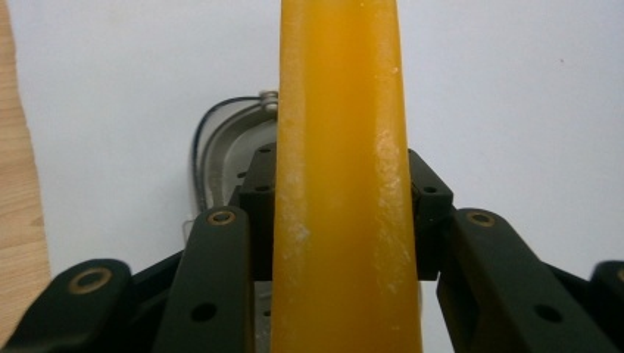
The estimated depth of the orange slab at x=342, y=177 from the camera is 7.4 cm.
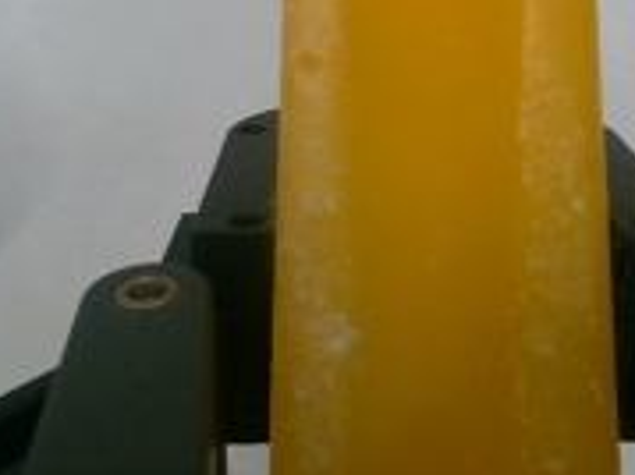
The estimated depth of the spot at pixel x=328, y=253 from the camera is 7.4 cm.
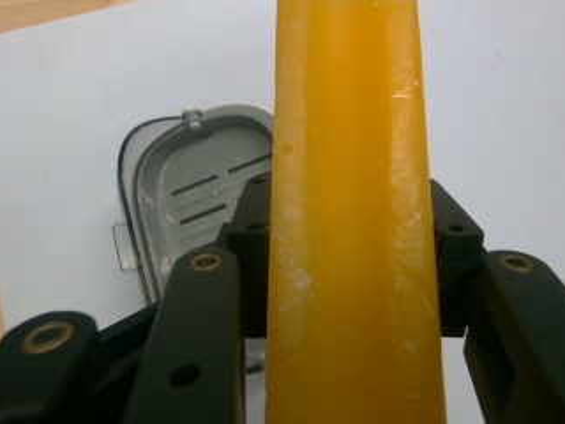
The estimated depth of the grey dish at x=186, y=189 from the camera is 20.1 cm.
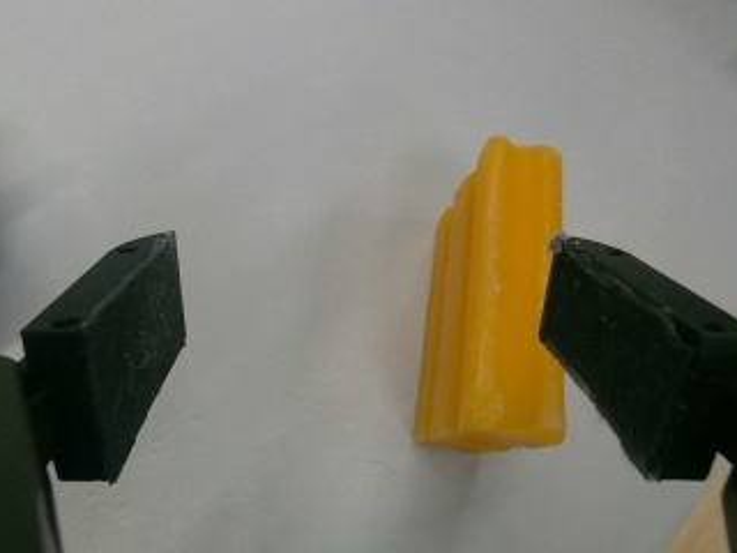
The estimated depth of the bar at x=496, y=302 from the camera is 16.2 cm.
